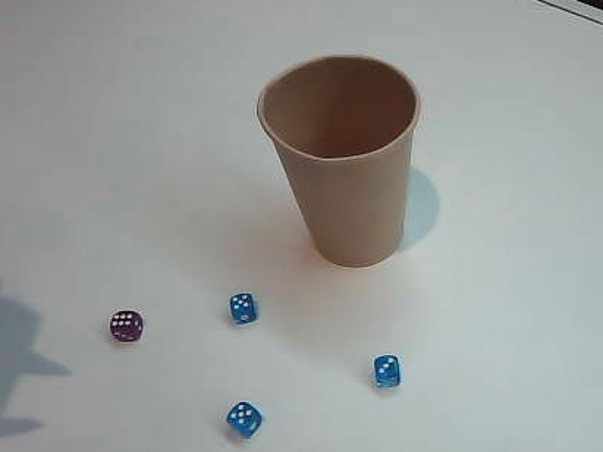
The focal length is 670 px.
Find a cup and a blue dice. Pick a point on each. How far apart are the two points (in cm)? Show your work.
Cup: at (338, 116), depth: about 35.6 cm
Blue dice: at (242, 417), depth: about 30.7 cm
Offset across the image: about 15.4 cm
Depth offset = 35.6 - 30.7 = 4.9 cm
Straight-line distance = sqrt(offset across the image^2 + depth offset^2) = sqrt(15.4^2 + 4.9^2) = 16.2 cm
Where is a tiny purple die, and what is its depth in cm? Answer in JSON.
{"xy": [125, 322], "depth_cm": 34.0}
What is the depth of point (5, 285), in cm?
37.3
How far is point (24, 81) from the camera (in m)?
0.48
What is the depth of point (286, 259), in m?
0.38
